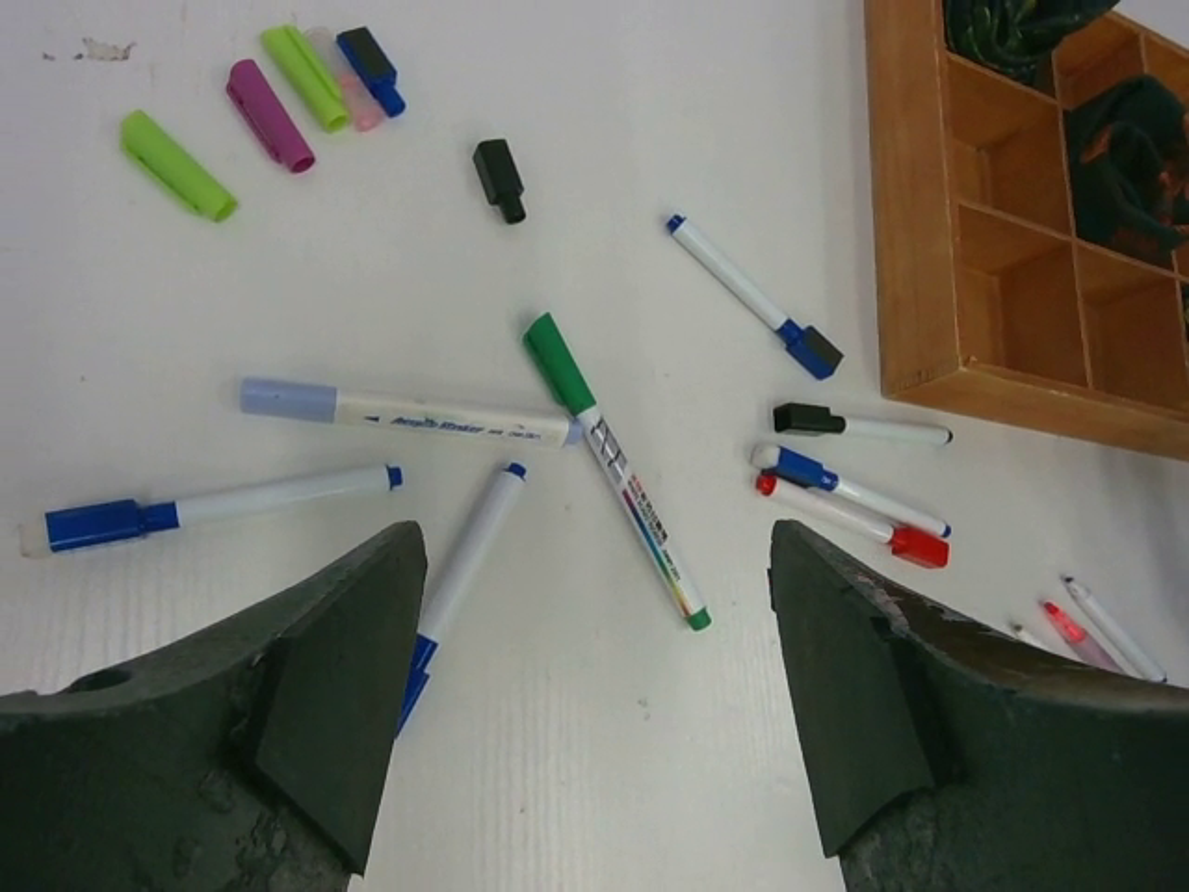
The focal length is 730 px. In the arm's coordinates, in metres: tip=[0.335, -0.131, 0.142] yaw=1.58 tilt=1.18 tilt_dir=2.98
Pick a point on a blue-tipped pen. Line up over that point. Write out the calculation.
Blue-tipped pen: at (465, 567)
Going straight down, the gripper lands at: (469, 584)
Offset right in the picture ≈ -0.002 m
Offset up in the picture ≈ 0.005 m
Picture right, in the arm's axes = (cos(yaw), sin(yaw)) = (cos(1.58), sin(1.58)) = (-0.009, 1.000)
Picture up, in the arm's axes = (-sin(yaw), cos(yaw)) = (-1.000, -0.009)
Move = offset right × picture right + offset up × picture up = -0.002 × (-0.009, 1.000) + 0.005 × (-1.000, -0.009) = (-0.005, -0.002) m
Goal = tip + move = (0.335, -0.131) + (-0.005, -0.002) = (0.330, -0.133) m
Distance to move = √((-0.005)² + (-0.002)²) = 0.005 m
Lined up before the move (within 0.02 m)? 0.005 < 0.02, so yes
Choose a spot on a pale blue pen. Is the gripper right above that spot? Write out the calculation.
Pale blue pen: at (400, 413)
Going straight down, the gripper lands at: (469, 584)
Offset right in the picture ≈ -0.028 m
Offset up in the picture ≈ 0.058 m
Picture right, in the arm's axes = (cos(yaw), sin(yaw)) = (cos(1.58), sin(1.58)) = (-0.009, 1.000)
Picture up, in the arm's axes = (-sin(yaw), cos(yaw)) = (-1.000, -0.009)
Move = offset right × picture right + offset up × picture up = -0.028 × (-0.009, 1.000) + 0.058 × (-1.000, -0.009) = (-0.058, -0.029) m
Goal = tip + move = (0.335, -0.131) + (-0.058, -0.029) = (0.277, -0.160) m
Distance to move = √((-0.058)² + (-0.029)²) = 0.065 m
Lined up (within 0.02 m)? 0.065 ≥ 0.02, so no
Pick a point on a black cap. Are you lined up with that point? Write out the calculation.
Black cap: at (498, 181)
Going straight down, the gripper lands at: (469, 584)
Offset right in the picture ≈ 0.003 m
Offset up in the picture ≈ 0.159 m
Picture right, in the arm's axes = (cos(yaw), sin(yaw)) = (cos(1.58), sin(1.58)) = (-0.009, 1.000)
Picture up, in the arm's axes = (-sin(yaw), cos(yaw)) = (-1.000, -0.009)
Move = offset right × picture right + offset up × picture up = 0.003 × (-0.009, 1.000) + 0.159 × (-1.000, -0.009) = (-0.159, 0.002) m
Goal = tip + move = (0.335, -0.131) + (-0.159, 0.002) = (0.176, -0.129) m
Distance to move = √((-0.159)² + 0.002²) = 0.159 m
Lined up (within 0.02 m)? 0.159 ≥ 0.02, so no
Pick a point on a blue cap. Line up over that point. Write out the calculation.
Blue cap: at (368, 67)
Going straight down, the gripper lands at: (469, 584)
Offset right in the picture ≈ -0.050 m
Offset up in the picture ≈ 0.194 m
Picture right, in the arm's axes = (cos(yaw), sin(yaw)) = (cos(1.58), sin(1.58)) = (-0.009, 1.000)
Picture up, in the arm's axes = (-sin(yaw), cos(yaw)) = (-1.000, -0.009)
Move = offset right × picture right + offset up × picture up = -0.050 × (-0.009, 1.000) + 0.194 × (-1.000, -0.009) = (-0.194, -0.052) m
Goal = tip + move = (0.335, -0.131) + (-0.194, -0.052) = (0.141, -0.183) m
Distance to move = √((-0.194)² + (-0.052)²) = 0.201 m
Lined up before the move (within 0.02 m)? 0.201 ≥ 0.02, so no
